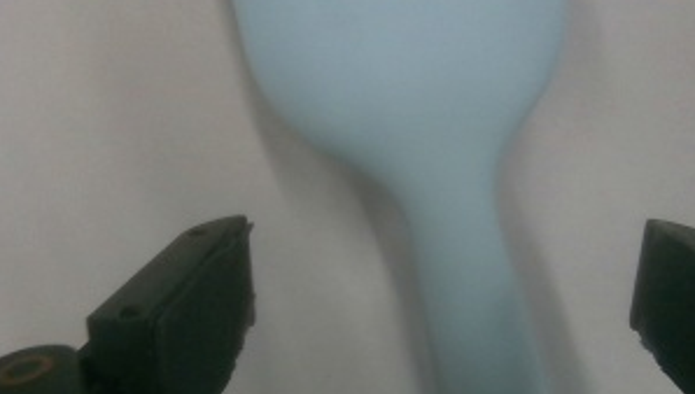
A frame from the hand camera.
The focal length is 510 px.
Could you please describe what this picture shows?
A slightly blurry close-up shows a smooth, light blue utensil with a broad head and a narrower handle lying on a pale surface, with dark gripper fingers at the lower left and right edges.

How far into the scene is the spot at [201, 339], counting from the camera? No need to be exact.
Roughly 77 millimeters from the viewpoint.

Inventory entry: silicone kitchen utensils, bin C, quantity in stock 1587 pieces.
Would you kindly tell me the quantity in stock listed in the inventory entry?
1587 pieces

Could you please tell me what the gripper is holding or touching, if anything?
The gripper doesn't appear to be holding or touching anything.

